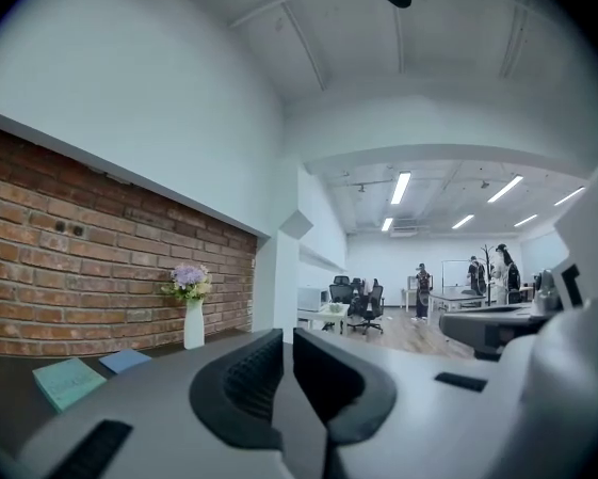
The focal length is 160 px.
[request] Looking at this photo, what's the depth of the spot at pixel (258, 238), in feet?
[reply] 4.1
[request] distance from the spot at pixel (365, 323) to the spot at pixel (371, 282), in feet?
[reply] 3.1
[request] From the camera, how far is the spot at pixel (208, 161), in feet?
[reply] 2.3
